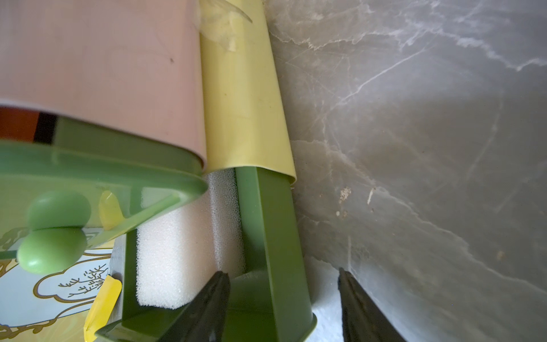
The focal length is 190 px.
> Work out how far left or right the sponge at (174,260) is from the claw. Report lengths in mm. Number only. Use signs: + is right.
-68
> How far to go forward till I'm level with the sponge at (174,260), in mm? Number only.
24
